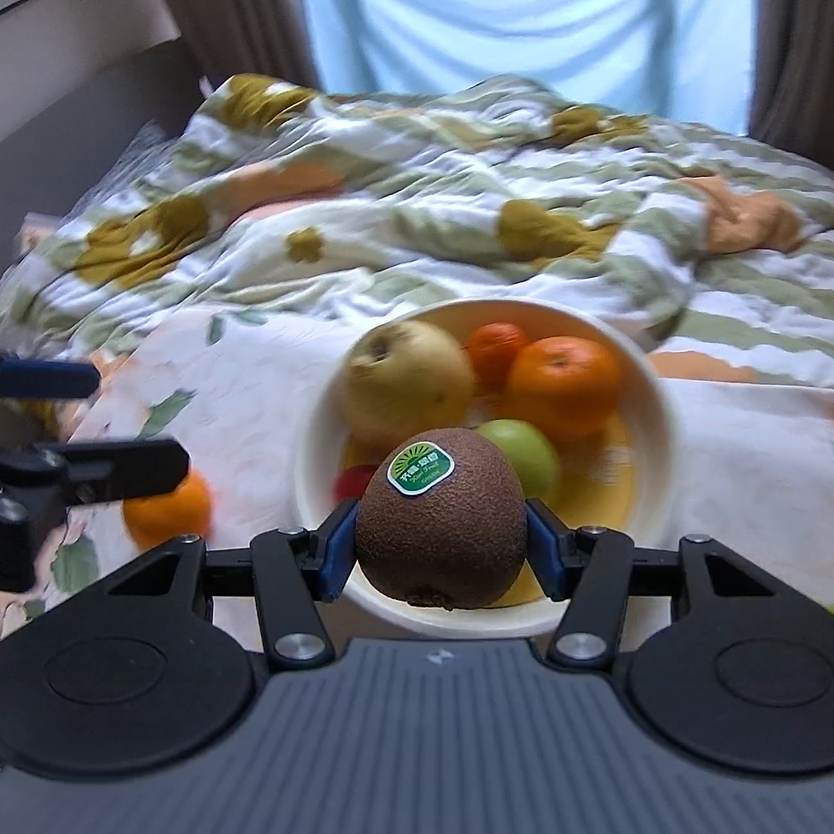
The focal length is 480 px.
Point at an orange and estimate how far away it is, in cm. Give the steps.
Location: (565, 383)
Opposite edges: (515, 359), (612, 412)
Size in the image = sqrt((612 - 515)^2 + (412 - 359)^2) = 111 px
Physical size ≈ 5.7 cm
Distance = focal length * physical size / size in the image = 480 * 5.7 / 111 = 24.6 cm
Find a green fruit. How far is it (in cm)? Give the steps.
Location: (522, 444)
Opposite edges: (501, 419), (553, 491)
Size in the image = sqrt((553 - 501)^2 + (491 - 419)^2) = 89 px
Physical size ≈ 3.9 cm
Distance = focal length * physical size / size in the image = 480 * 3.9 / 89 = 21.0 cm
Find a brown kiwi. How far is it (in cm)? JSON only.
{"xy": [451, 545], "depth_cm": 11.1}
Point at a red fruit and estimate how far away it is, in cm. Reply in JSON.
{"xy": [351, 476], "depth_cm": 23.9}
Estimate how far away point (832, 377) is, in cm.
39.5
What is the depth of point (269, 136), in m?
0.858
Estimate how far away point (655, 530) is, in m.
0.188
